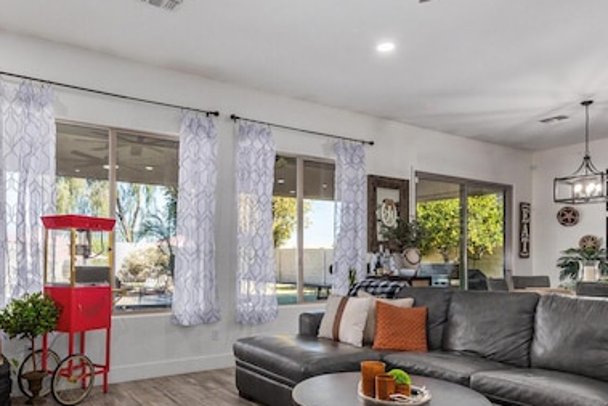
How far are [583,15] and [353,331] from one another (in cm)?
295

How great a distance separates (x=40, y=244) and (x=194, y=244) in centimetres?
140

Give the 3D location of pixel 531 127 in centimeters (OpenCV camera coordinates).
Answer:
(311, -100, 713)

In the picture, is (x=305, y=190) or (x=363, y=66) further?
(x=305, y=190)

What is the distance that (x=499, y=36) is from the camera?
4.34 metres

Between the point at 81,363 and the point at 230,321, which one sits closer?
the point at 81,363

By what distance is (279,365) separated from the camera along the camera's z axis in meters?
3.36

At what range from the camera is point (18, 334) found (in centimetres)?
340

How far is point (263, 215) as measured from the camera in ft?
17.3

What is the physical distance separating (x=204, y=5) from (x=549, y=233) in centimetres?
691

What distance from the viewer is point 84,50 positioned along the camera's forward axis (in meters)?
4.39

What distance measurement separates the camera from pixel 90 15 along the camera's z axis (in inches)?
150

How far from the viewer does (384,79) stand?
17.3ft

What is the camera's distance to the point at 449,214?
7691 millimetres

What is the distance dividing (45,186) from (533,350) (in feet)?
12.9

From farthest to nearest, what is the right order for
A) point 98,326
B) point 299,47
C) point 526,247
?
point 526,247, point 299,47, point 98,326

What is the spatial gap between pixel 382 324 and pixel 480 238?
4737 mm

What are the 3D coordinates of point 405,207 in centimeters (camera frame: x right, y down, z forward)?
(135, 9, 672)

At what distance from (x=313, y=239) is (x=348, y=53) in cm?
226

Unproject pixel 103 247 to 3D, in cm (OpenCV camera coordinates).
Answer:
(-185, 41, 428)

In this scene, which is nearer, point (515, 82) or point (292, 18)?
point (292, 18)

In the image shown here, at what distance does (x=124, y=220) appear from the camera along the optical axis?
15.1 ft

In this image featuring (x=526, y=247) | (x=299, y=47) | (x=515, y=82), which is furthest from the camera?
(x=526, y=247)
